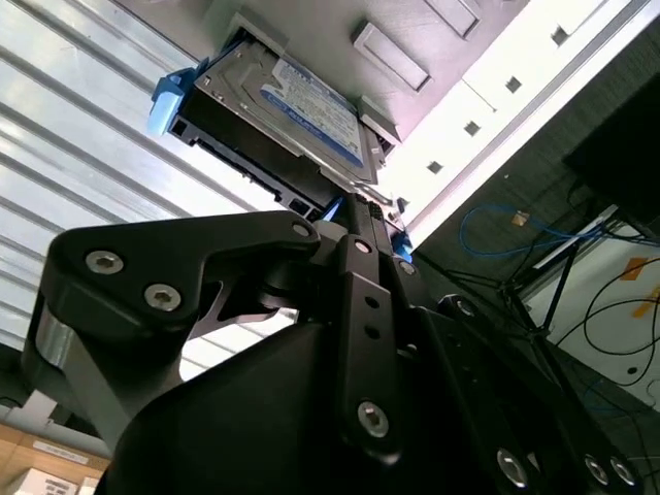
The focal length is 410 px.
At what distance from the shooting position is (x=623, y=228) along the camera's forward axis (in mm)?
1124

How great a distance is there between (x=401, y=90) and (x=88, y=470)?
765mm

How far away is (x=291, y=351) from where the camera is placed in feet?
0.258

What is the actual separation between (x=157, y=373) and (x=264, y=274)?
0.042m

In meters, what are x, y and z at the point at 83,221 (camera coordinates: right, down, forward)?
(-0.212, -0.021, 0.349)

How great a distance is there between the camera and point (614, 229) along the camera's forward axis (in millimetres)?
1129

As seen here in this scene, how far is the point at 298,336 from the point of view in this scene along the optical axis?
0.083 metres

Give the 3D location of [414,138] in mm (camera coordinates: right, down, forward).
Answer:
(65, -81, 311)

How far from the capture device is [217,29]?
0.265 meters

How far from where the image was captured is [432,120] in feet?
0.996

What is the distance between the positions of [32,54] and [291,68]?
0.610 feet

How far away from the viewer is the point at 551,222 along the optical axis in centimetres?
126.7

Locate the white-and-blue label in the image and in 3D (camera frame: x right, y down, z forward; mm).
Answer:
(310,103), at (-10, -74, 213)

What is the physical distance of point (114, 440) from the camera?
66mm

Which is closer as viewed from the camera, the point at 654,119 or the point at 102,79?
the point at 102,79

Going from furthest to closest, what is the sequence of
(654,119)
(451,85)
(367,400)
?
(654,119) > (451,85) > (367,400)

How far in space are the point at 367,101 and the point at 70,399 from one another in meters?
0.256

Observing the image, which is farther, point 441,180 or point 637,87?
point 637,87
